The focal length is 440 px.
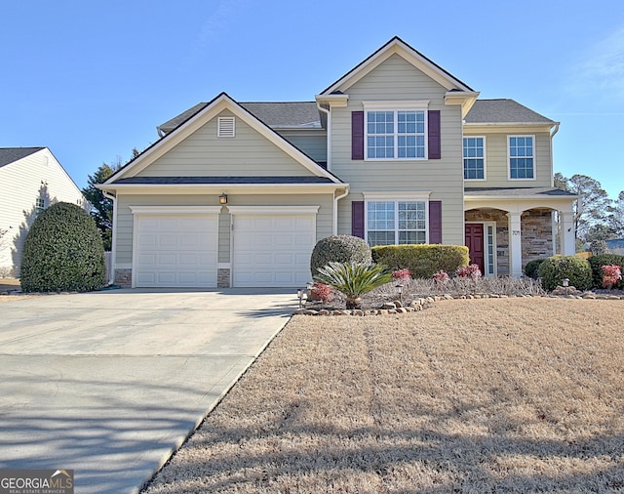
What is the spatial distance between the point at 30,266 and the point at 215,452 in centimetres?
1155

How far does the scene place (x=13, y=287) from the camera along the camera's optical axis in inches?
578

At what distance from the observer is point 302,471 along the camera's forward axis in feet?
8.27

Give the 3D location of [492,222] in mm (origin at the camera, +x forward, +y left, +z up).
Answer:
(16516, -6777, 932)

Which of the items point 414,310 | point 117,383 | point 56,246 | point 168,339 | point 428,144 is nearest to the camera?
point 117,383

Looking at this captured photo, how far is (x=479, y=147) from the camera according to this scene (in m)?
16.3

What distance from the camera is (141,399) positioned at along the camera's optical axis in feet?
11.9

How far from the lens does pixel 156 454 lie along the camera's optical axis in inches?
106

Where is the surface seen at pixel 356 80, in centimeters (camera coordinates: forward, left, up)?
(1426, -143, 538)

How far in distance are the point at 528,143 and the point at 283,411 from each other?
1608 cm

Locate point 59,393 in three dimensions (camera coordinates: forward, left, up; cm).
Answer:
(376, 215, -125)

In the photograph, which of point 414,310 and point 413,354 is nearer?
point 413,354

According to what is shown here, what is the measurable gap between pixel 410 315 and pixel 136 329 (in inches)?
167

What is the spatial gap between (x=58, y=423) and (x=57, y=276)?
33.3 ft

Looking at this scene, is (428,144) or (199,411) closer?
(199,411)

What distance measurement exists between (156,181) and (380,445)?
40.5 ft

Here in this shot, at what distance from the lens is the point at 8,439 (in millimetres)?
2908

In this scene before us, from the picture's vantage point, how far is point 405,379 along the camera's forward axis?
4.06 metres

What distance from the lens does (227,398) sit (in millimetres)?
3629

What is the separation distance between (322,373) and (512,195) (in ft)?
41.5

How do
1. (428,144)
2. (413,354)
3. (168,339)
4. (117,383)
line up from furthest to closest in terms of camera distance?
(428,144) → (168,339) → (413,354) → (117,383)

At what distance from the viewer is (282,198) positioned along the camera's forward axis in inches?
527

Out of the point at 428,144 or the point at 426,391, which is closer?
the point at 426,391
